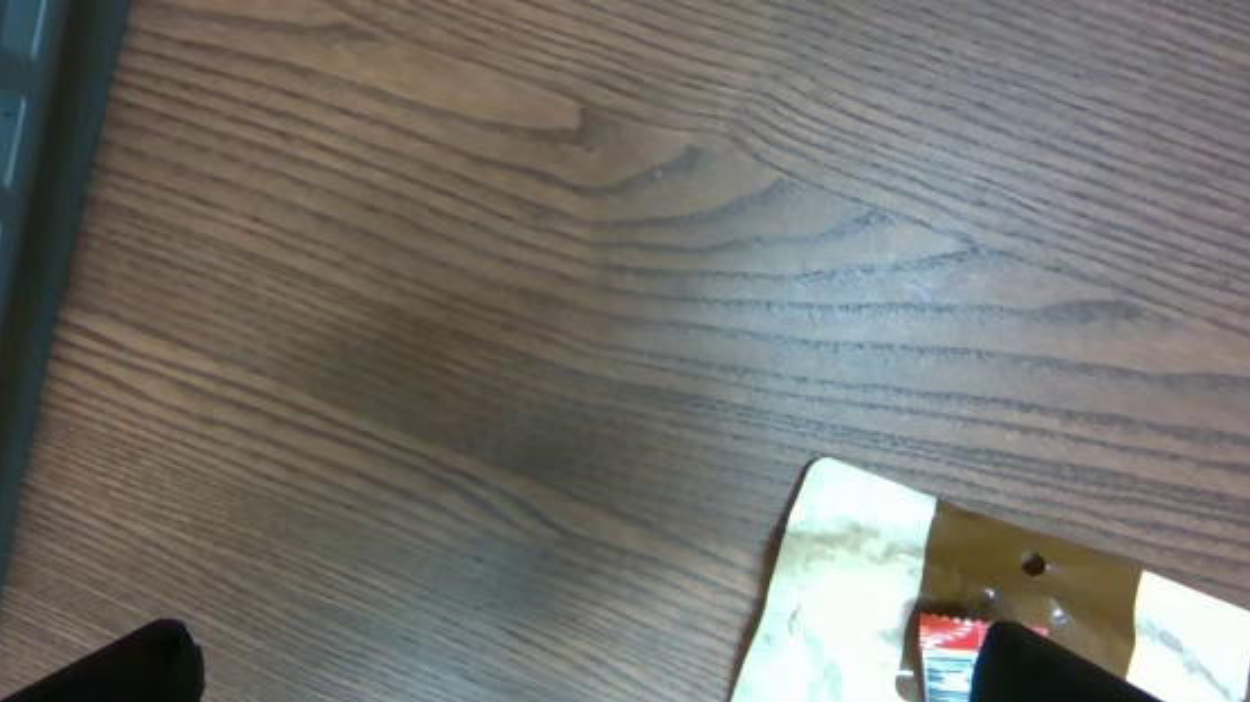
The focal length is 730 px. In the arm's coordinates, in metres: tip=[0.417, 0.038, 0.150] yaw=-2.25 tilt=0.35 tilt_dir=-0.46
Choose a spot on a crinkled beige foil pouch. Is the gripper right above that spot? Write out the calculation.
Crinkled beige foil pouch: at (889, 552)
Spot straight below the gripper: (610, 453)
Offset right in the image: about 0.095 m
Offset up in the image: about -0.031 m
Image right, in the arm's axes = (cos(yaw), sin(yaw)) = (cos(-2.25), sin(-2.25)) = (-0.628, -0.778)
Image up, in the arm's axes = (-sin(yaw), cos(yaw)) = (0.778, -0.628)
Move = offset right * image right + offset up * image up = 0.095 * (-0.628, -0.778) + (-0.031) * (0.778, -0.628) = (-0.084, -0.054) m
Goal = tip + move = (0.417, 0.038) + (-0.084, -0.054) = (0.333, -0.016) m
Distance to move = sqrt((-0.084)^2 + (-0.054)^2) = 0.100 m
Lined up (within 0.02 m)? 0.100 >= 0.02, so no
